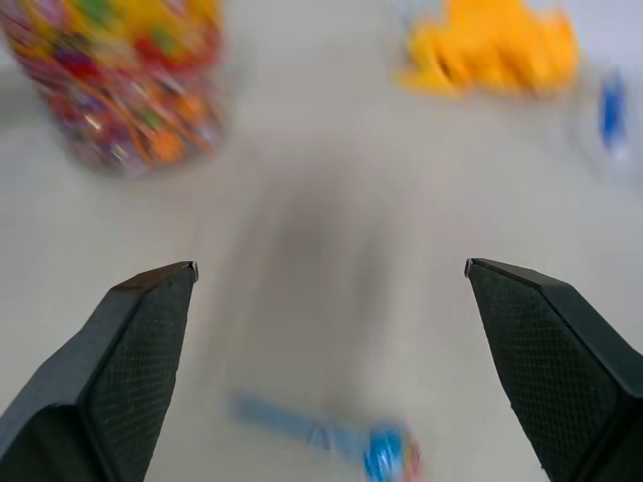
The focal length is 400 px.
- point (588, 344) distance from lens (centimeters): 6.2
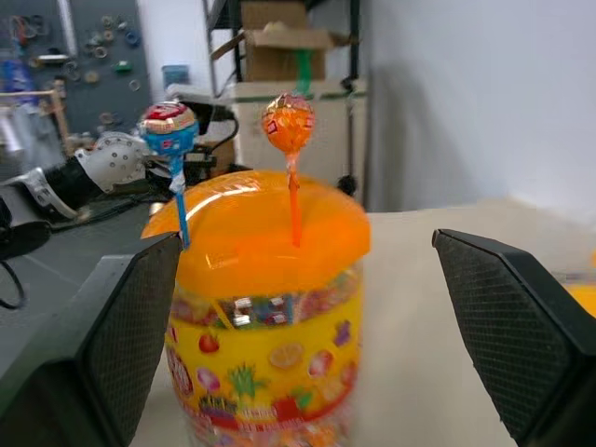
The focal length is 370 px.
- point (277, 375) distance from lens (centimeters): 20.8
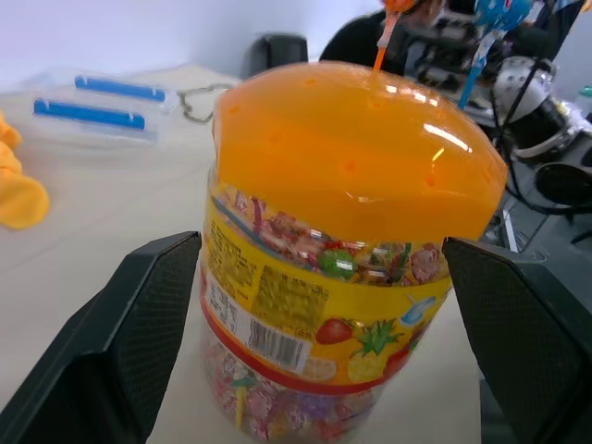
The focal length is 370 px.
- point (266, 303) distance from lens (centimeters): 14.7
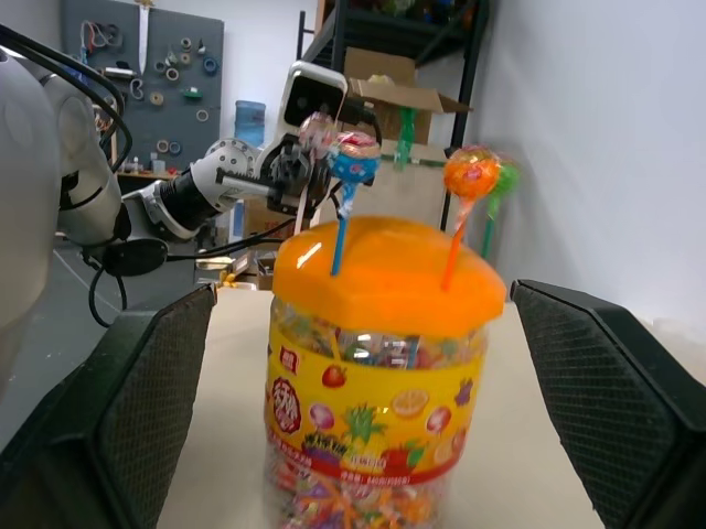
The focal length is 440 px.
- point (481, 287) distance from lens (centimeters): 23.8
